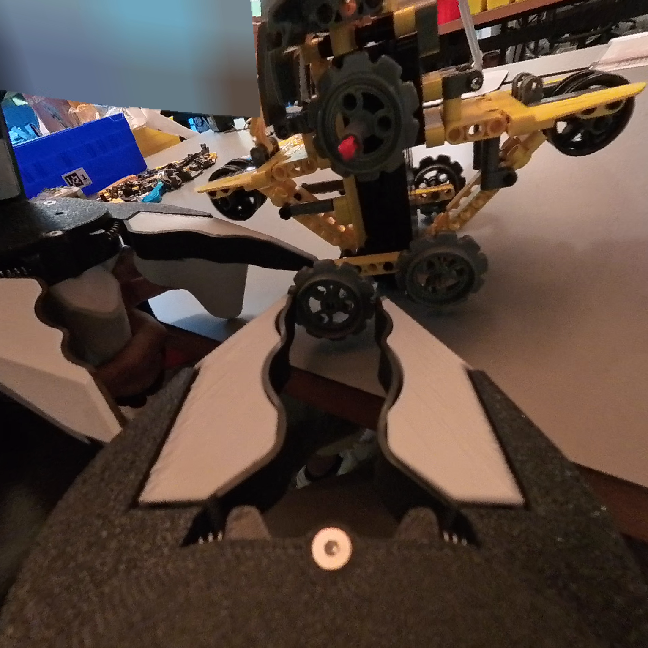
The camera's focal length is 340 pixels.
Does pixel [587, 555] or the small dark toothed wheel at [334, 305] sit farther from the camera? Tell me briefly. It's the small dark toothed wheel at [334, 305].
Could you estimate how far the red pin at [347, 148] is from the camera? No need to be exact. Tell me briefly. Roughly 13 centimeters.
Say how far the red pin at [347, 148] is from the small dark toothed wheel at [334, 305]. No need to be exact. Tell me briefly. I get 6 centimeters.
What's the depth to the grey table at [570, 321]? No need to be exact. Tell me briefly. The grey table at [570, 321] sits about 14 centimeters away.
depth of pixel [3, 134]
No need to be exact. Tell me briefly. That's 17 centimeters.
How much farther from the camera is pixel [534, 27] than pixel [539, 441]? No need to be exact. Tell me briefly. It's 130 centimeters deeper.
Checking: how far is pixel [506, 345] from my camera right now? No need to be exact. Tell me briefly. 14 centimeters from the camera.
